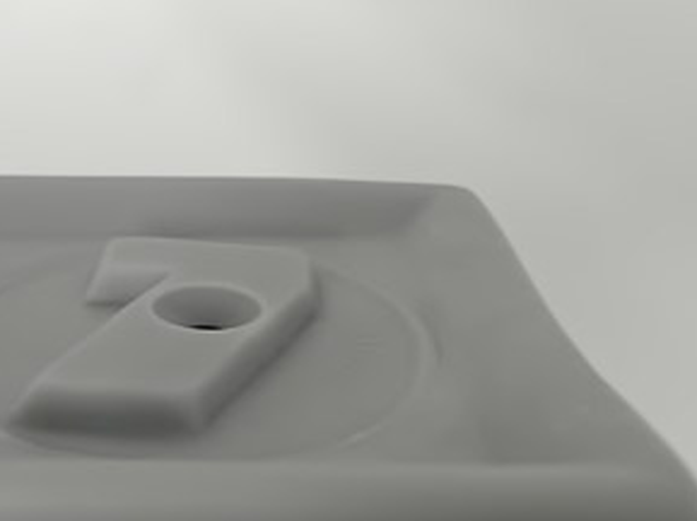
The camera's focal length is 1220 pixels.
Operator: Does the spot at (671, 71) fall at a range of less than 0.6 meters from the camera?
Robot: Yes
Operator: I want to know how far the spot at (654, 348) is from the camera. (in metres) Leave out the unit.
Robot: 0.268
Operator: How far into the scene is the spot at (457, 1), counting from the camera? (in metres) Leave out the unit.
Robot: 0.240
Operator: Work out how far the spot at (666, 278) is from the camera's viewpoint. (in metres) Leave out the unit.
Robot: 0.263
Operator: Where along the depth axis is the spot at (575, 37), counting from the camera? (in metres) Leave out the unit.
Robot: 0.245
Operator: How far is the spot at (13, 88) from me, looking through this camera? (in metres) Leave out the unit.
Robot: 0.235
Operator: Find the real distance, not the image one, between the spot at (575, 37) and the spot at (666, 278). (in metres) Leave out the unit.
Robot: 0.055
